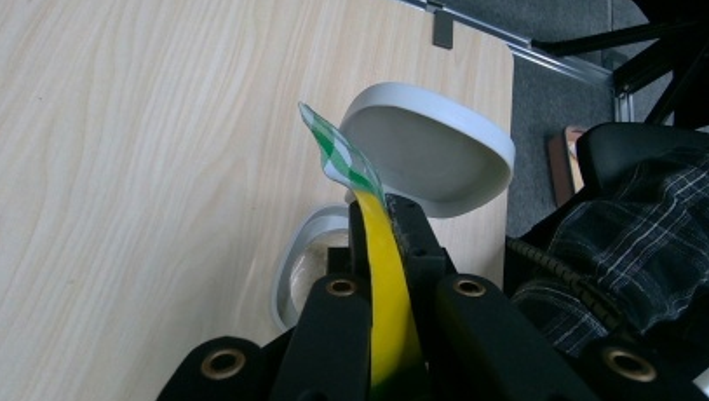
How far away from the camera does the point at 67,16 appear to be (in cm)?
29.6

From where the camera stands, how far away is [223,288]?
26.9 cm

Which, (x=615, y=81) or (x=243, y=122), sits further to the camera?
(x=615, y=81)

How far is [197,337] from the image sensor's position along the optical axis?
25.6 centimetres

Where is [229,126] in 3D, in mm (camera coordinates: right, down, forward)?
(-102, -60, 305)

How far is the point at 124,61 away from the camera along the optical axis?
298 mm

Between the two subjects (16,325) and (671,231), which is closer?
(16,325)

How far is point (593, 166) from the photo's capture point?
0.37m

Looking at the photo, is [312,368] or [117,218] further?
[117,218]

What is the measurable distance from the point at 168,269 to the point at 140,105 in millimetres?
131

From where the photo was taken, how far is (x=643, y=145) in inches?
15.04

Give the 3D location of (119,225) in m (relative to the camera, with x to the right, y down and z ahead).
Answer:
(-0.167, 0.018, 0.264)

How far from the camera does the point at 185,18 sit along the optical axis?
322 millimetres

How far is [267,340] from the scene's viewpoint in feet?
0.88

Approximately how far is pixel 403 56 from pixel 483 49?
0.315ft

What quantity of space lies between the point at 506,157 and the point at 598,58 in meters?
1.62

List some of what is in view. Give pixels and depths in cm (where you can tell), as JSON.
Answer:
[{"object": "clear round container", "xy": [305, 258]}, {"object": "tilted white round lid", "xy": [427, 150], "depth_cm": 16.8}]

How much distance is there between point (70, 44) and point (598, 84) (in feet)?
5.26
